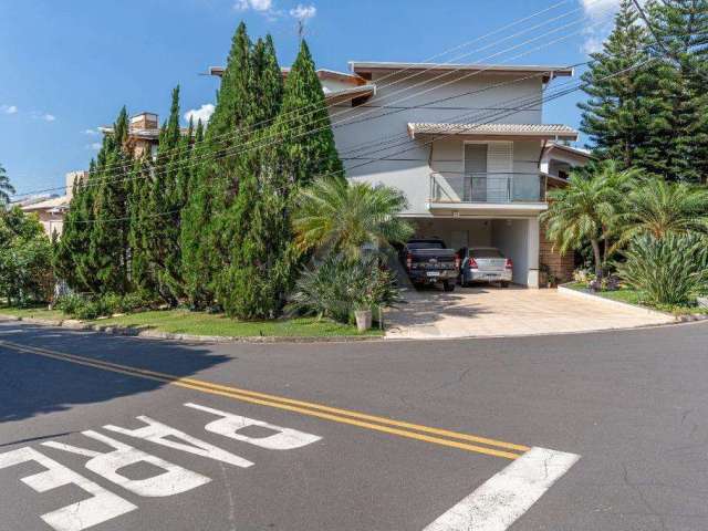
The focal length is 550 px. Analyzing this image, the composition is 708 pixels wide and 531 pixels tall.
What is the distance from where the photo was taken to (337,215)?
1465cm

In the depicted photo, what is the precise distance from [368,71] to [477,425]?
65.7 ft

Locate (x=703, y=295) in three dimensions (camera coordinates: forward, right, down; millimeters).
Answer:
(15797, 9992, 871)

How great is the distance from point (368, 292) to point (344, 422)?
830 centimetres

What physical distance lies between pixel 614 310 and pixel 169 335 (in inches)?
499

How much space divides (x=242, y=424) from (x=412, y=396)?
2252mm

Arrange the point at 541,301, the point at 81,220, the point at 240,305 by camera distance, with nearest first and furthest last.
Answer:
the point at 240,305, the point at 541,301, the point at 81,220

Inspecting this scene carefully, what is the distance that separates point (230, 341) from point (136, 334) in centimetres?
413

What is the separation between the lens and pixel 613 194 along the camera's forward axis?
19.8 m

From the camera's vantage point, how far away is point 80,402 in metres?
7.52

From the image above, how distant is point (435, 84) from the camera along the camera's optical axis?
2364cm

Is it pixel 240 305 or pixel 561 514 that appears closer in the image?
pixel 561 514

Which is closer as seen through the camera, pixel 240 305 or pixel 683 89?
pixel 240 305

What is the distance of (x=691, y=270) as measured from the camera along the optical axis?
15680 mm

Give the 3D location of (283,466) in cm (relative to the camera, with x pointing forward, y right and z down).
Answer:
(487, -62, 177)

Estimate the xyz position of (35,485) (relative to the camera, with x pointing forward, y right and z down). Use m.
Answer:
(4.62, -2.66, 1.84)

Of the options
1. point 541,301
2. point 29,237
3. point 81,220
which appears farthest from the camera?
point 29,237

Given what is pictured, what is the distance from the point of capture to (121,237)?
22.3 m

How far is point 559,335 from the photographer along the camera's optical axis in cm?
1245

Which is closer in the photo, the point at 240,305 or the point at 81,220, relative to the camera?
the point at 240,305

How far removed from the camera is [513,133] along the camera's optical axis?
21.9m

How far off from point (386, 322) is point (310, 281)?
235 centimetres

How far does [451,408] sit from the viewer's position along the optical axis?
6.57 metres
